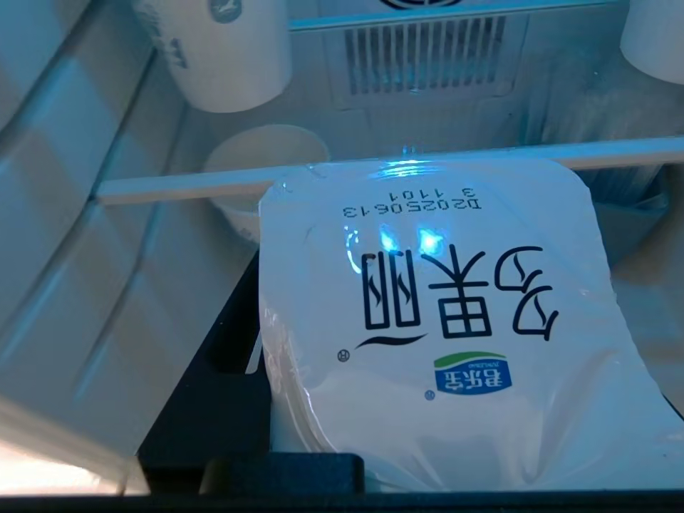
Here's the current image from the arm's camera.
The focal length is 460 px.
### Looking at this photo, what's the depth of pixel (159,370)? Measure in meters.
0.245 meters.

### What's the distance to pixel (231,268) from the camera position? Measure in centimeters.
32.5 centimeters.

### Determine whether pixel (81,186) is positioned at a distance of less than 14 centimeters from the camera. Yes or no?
No.

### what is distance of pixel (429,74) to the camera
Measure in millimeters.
293 millimeters.

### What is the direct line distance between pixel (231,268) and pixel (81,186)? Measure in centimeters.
14.7 centimeters.

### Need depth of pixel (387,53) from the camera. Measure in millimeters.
285 millimeters.

